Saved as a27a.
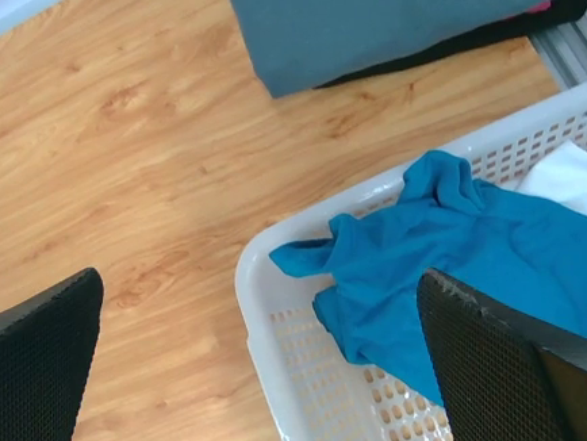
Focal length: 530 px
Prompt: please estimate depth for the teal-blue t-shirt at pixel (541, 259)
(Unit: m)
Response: Around 0.351 m

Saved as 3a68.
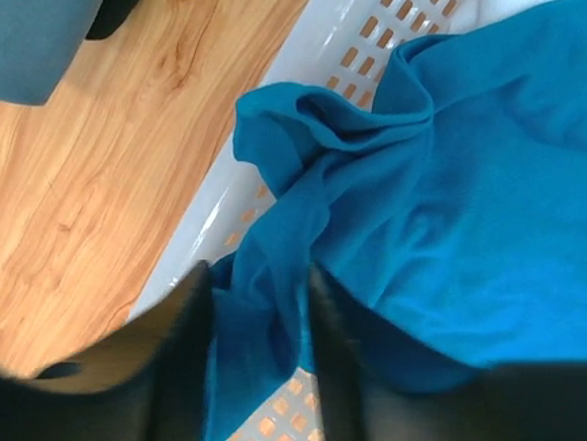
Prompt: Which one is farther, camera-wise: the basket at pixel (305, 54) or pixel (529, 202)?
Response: Pixel (529, 202)

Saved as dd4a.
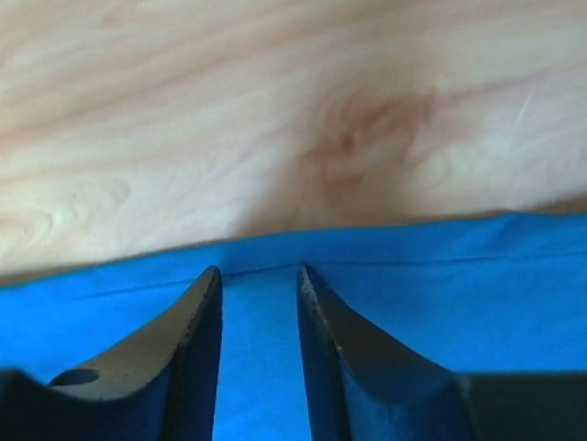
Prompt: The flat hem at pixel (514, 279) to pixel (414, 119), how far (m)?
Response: Around 0.051 m

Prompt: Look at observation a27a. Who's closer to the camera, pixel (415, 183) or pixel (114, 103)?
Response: Pixel (415, 183)

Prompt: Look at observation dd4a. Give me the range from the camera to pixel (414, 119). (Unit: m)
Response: Around 0.130 m

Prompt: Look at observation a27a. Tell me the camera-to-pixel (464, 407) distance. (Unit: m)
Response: Around 0.118 m

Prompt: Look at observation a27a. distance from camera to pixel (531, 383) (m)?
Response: Around 0.090 m

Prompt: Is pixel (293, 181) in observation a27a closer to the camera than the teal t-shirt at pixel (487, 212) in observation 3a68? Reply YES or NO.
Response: NO

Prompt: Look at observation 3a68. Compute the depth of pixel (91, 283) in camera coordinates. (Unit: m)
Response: Around 0.325 m

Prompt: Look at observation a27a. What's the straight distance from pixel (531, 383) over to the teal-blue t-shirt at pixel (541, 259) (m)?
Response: Around 0.288 m

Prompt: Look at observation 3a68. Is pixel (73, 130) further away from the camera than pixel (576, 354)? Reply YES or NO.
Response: YES

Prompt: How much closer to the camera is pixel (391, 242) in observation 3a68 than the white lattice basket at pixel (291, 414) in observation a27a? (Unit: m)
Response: 0.134 m

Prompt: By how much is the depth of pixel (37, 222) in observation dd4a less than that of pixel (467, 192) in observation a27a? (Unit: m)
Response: 0.150 m

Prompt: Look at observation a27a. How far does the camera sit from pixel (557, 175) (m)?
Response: Around 0.355 m

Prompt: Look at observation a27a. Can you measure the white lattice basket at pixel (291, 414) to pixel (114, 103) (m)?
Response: Around 0.355 m

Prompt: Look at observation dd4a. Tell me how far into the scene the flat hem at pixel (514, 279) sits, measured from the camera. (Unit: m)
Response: Around 0.142 m

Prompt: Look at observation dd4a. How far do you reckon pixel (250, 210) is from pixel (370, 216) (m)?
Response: Around 0.033 m

